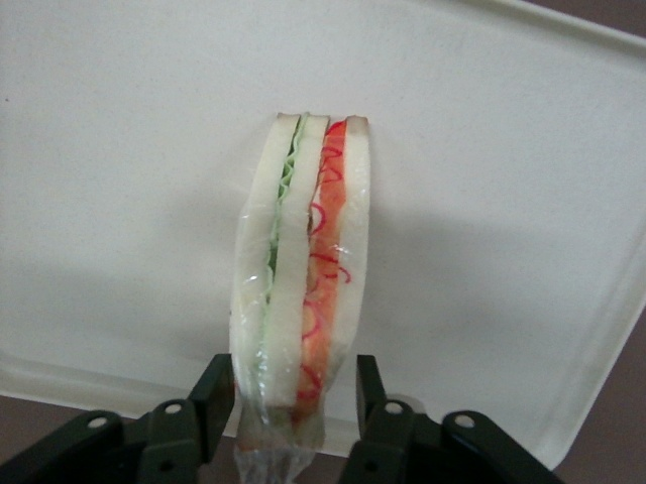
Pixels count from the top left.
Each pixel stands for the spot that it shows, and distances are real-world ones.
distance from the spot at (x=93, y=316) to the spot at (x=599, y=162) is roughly 11.5 inches
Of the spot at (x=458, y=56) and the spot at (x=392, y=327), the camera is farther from the spot at (x=392, y=327).
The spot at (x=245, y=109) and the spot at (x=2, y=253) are 6.1 inches apart.
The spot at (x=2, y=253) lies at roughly 8.4 inches from the camera.
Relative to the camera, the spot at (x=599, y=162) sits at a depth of 8.1 inches.
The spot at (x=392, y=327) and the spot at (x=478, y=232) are 2.9 inches apart.
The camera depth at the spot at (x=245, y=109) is 7.7 inches.
